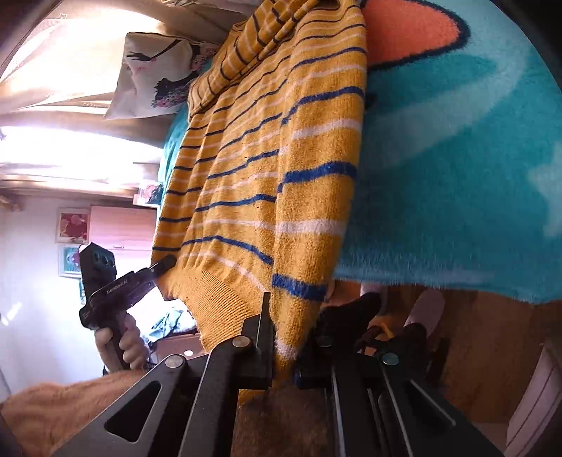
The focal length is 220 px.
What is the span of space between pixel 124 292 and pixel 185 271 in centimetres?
9.5

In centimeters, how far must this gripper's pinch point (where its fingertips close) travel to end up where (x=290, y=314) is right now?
4.7

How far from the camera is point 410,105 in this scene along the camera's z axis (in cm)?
9.2

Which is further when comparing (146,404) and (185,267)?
(185,267)

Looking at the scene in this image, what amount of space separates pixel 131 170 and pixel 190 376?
1458 mm

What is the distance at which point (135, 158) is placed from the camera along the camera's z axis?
1048 mm

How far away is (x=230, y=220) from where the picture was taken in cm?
20.0

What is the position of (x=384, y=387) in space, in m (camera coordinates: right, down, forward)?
(0.036, 0.049, 0.054)

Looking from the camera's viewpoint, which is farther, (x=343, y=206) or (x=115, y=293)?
(x=115, y=293)

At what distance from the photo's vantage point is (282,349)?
80 mm

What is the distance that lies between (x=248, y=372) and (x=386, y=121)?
5.91 inches

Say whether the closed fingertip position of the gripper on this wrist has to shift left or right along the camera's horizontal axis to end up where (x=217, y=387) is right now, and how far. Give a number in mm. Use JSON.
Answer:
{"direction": "left", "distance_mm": 20}

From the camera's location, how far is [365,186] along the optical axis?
0.399 feet

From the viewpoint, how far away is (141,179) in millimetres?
1146

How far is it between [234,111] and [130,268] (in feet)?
6.509

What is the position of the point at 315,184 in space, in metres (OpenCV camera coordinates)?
(0.015, -0.023, 0.082)

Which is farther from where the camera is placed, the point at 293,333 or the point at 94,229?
the point at 94,229

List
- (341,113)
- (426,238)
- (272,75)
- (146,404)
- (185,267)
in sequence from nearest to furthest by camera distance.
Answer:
(146,404) → (341,113) → (426,238) → (272,75) → (185,267)

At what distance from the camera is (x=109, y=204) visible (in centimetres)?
153.0

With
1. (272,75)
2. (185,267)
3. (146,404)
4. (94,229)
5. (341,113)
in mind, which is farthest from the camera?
(94,229)

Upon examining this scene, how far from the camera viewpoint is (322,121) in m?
0.085

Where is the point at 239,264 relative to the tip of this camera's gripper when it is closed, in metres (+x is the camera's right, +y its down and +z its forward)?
(-0.031, -0.019, 0.039)

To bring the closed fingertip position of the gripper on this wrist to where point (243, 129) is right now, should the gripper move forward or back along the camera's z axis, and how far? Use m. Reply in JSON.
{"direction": "forward", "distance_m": 0.082}

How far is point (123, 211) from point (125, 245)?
0.326 meters

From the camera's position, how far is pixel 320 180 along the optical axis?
80 mm

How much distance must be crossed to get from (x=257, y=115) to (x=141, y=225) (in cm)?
201.6

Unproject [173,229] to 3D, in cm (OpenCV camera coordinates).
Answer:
(-15.8, -1.9, 30.0)
